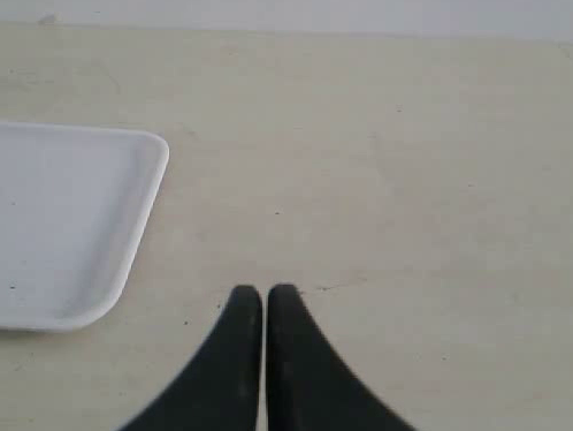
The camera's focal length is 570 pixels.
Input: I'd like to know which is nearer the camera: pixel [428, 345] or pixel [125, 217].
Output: pixel [428, 345]
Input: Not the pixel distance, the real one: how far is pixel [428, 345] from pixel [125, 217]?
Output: 210 mm
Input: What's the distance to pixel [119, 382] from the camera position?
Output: 294 mm
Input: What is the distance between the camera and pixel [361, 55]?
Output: 598 mm
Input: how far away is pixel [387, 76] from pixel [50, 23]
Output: 381 mm
